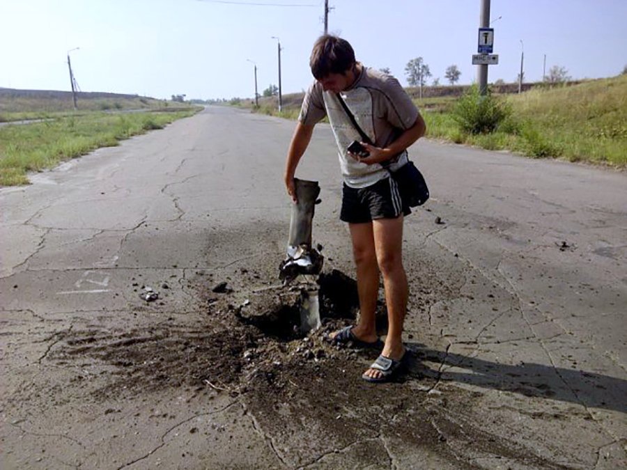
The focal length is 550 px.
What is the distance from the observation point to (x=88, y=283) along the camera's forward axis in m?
4.59

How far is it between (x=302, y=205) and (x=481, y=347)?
4.75 feet

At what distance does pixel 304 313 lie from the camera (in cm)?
379

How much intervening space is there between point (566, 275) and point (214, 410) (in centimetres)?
340

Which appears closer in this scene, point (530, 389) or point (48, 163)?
point (530, 389)

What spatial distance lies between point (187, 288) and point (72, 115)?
5543 cm

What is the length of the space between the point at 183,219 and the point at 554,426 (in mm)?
5194

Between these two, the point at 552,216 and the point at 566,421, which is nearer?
the point at 566,421

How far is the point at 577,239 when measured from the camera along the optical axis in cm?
580

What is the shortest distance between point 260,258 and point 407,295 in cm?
244

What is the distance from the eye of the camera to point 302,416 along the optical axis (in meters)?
2.67

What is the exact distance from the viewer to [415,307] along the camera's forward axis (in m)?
4.08

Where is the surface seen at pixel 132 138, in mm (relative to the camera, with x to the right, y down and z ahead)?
(-7391, -3915, 22453)

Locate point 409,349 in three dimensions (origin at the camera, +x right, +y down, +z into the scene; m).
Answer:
(0.58, 0.69, 3.31)

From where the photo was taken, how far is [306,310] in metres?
3.79

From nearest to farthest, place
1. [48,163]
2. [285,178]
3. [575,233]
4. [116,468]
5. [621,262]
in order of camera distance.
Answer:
[116,468] → [285,178] → [621,262] → [575,233] → [48,163]

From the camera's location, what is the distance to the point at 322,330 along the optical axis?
140 inches

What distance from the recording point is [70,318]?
388 centimetres

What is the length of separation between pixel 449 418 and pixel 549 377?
30.0 inches

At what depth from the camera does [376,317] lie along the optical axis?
12.3 feet

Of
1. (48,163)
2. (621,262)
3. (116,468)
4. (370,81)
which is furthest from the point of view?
(48,163)

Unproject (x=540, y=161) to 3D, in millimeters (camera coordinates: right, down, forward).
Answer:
(4934, -1587, 11961)
